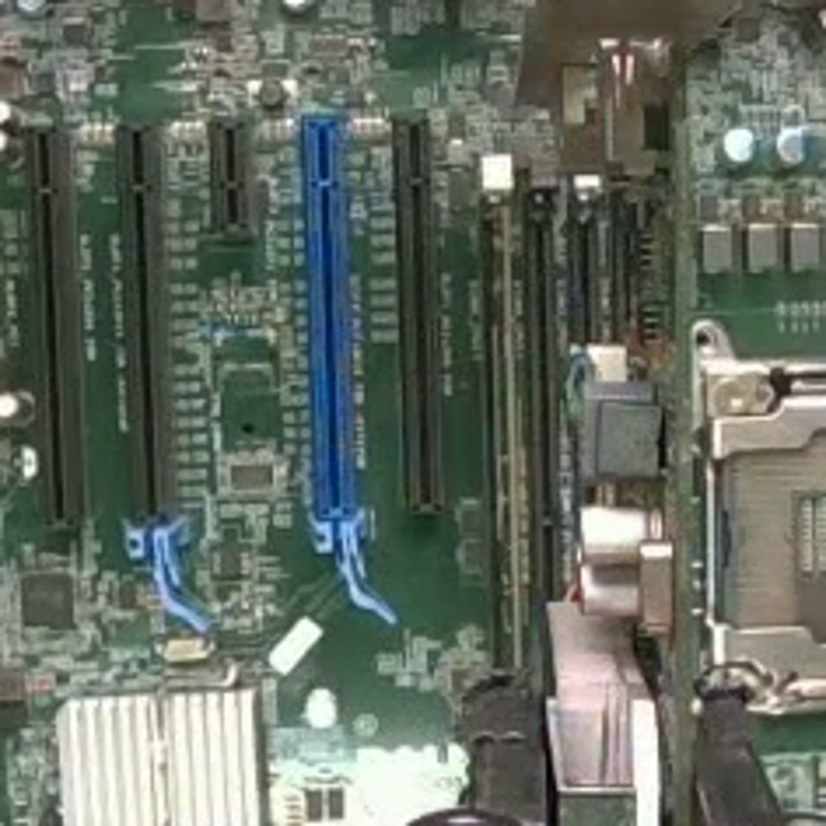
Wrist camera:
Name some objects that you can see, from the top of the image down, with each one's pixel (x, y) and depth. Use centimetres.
- black RAM slot: [229, 145]; 30.7 cm
- black RAM slot: [138, 148]; 30.6 cm
- black RAM slot: [582, 222]; 31.7 cm
- black RAM slot: [498, 246]; 31.8 cm
- black RAM slot: [54, 264]; 31.0 cm
- black RAM slot: [418, 278]; 31.4 cm
- black RAM slot: [540, 330]; 32.0 cm
- blue PCIe slot: [337, 523]; 30.8 cm

